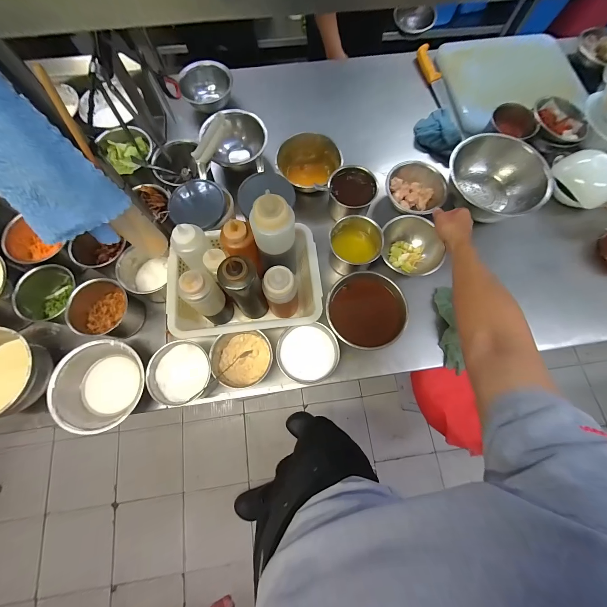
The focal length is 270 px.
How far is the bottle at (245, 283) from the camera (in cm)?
53.1
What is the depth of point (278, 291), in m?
0.53
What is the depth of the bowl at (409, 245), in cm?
65.1
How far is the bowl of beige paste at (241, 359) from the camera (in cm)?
56.5
